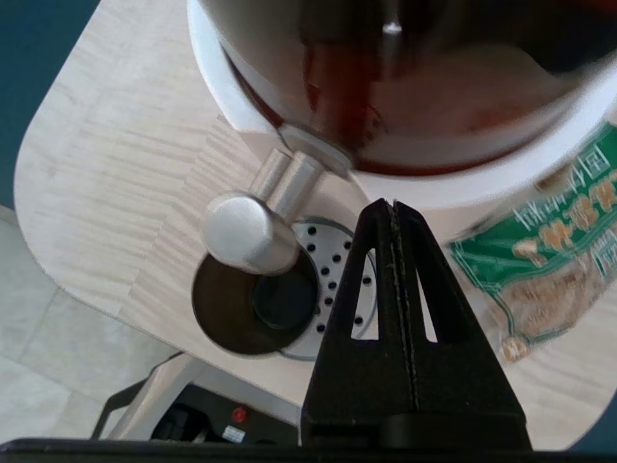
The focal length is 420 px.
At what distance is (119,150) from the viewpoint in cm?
45.5

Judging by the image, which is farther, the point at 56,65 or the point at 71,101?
the point at 56,65

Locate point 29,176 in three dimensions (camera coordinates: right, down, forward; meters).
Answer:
(-0.292, -0.058, 0.465)

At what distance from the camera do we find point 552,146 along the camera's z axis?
153mm

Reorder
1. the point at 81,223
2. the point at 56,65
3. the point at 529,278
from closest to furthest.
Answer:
the point at 529,278 → the point at 81,223 → the point at 56,65

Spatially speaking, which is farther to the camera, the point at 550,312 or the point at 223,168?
the point at 223,168

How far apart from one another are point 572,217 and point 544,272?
47mm

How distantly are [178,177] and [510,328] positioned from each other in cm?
34.8

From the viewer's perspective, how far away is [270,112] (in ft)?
0.554

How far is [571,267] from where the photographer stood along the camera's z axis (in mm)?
296

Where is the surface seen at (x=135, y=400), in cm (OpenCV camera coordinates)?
(-36.7, 36.1, 91.7)

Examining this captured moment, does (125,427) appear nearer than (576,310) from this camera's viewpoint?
No

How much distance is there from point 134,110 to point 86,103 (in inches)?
2.17

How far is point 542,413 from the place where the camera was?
34.9cm

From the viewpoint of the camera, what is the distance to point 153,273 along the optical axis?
426 mm

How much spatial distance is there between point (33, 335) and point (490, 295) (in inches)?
54.15

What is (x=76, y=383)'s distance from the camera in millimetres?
1231

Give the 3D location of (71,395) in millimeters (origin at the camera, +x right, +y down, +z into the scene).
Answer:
(-663, 461, 1227)

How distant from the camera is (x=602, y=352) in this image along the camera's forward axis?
13.61 inches

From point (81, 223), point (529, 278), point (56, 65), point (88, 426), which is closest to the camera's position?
point (529, 278)

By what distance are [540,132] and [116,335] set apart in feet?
4.256

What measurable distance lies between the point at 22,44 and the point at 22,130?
0.179 metres

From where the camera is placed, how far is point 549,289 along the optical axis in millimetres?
309
